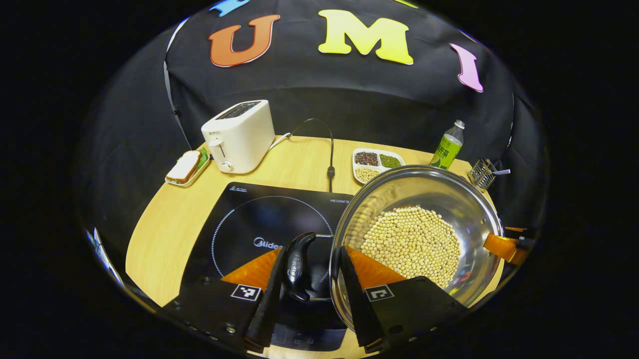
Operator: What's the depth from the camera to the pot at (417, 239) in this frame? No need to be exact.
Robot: 17 cm
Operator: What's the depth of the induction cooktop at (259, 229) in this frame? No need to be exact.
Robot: 22 cm
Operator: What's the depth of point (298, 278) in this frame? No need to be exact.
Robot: 11 cm
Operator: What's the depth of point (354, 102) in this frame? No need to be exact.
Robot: 47 cm
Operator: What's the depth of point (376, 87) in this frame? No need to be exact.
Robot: 42 cm
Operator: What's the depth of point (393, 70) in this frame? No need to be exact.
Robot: 36 cm
